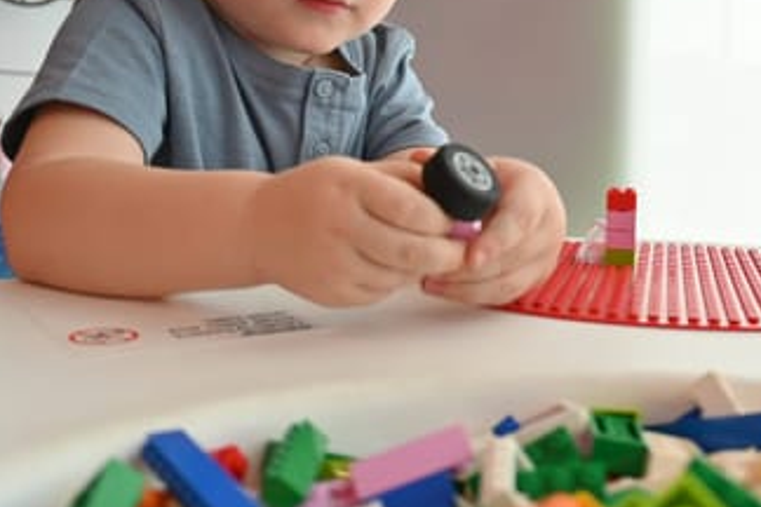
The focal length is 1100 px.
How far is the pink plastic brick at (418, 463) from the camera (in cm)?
32.9
